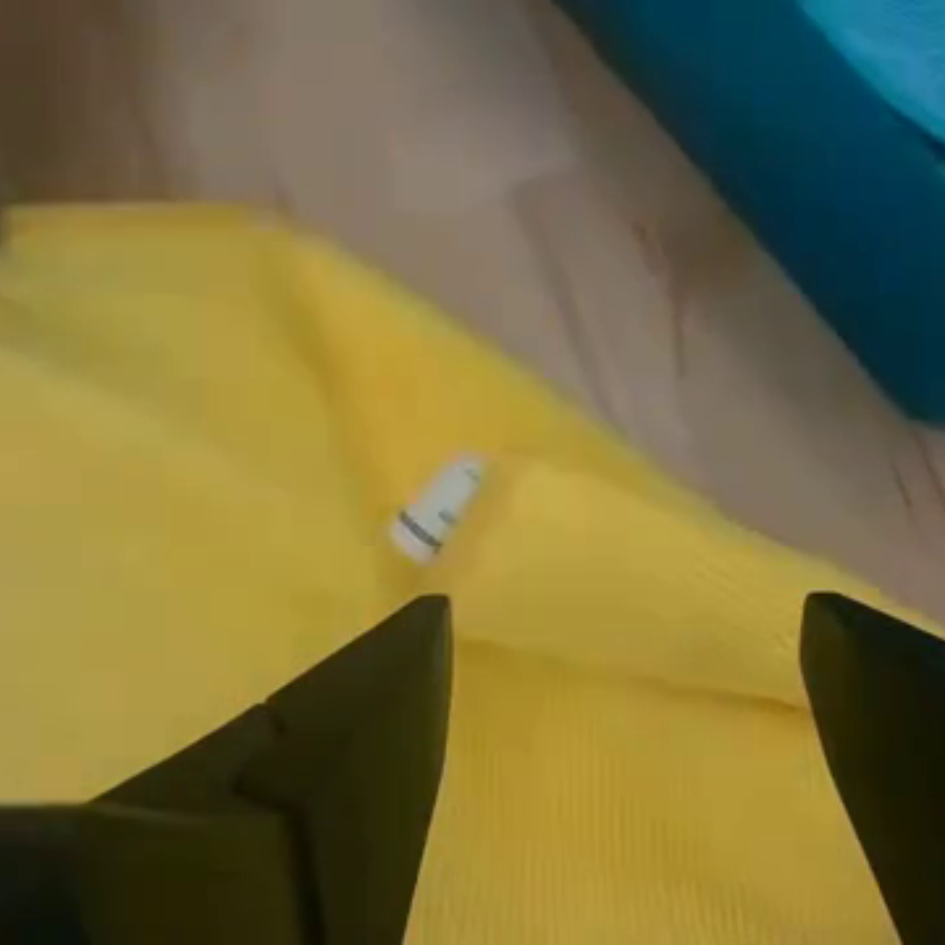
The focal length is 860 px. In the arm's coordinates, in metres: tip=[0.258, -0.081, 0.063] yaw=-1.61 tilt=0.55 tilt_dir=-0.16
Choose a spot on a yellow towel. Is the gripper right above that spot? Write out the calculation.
Yellow towel: pixel (177, 500)
Spot straight below the gripper: (578, 627)
Gap right in the picture ≈ -0.083 m
Gap up in the picture ≈ 0.026 m
Picture right, in the arm's axes = (cos(yaw), sin(yaw)) = (cos(-1.61), sin(-1.61)) = (-0.039, -0.999)
Picture up, in the arm's axes = (-sin(yaw), cos(yaw)) = (0.999, -0.039)
Move = gap right × picture right + gap up × picture up = -0.083 × (-0.039, -0.999) + 0.026 × (0.999, -0.039) = (0.029, 0.082) m
Goal = tip + move = (0.258, -0.081) + (0.029, 0.082) = (0.287, 0.001) m
Length of the move = √(0.029² + 0.082²) = 0.087 m
Lined up (within 0.02 m)? 0.087 ≥ 0.02, so no
